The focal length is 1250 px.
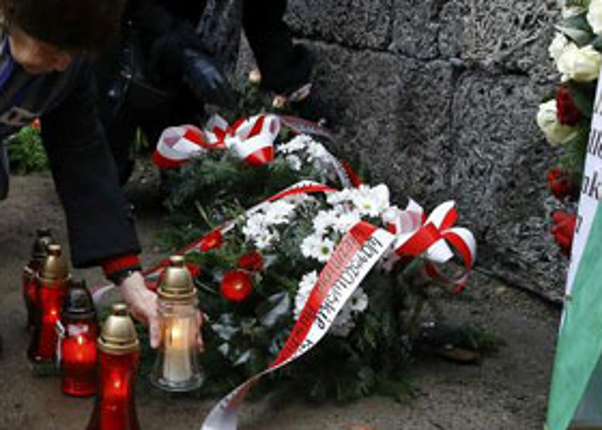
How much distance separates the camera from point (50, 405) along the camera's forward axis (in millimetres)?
3017

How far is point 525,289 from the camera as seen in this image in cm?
397

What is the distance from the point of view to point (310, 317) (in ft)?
10.1

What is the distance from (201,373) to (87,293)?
1.15 ft

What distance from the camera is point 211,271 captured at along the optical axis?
3496 millimetres

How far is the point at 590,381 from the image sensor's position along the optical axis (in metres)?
2.28

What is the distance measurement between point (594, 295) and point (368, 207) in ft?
4.03

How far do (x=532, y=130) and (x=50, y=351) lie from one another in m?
1.58

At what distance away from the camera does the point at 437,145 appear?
4.28 metres

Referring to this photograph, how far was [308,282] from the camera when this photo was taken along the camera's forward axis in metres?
3.18

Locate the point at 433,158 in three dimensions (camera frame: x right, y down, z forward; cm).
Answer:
(45, -20, 431)

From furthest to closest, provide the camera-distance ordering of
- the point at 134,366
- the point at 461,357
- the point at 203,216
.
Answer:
the point at 203,216 > the point at 461,357 > the point at 134,366

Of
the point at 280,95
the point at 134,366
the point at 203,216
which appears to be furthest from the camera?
the point at 280,95

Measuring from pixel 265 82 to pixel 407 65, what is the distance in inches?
28.0

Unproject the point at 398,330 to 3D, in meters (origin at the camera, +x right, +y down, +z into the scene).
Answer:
(0.25, 0.30, 3.31)

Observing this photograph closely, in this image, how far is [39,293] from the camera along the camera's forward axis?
3.29 m

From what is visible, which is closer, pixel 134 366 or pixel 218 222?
pixel 134 366

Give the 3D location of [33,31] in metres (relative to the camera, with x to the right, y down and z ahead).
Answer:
(-0.56, -0.38, 2.57)

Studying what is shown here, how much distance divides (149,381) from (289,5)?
8.00ft

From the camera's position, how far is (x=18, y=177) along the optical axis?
5296 mm

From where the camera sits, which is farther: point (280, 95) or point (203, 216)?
point (280, 95)

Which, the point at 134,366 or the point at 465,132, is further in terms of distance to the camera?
the point at 465,132

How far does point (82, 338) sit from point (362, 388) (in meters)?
0.70
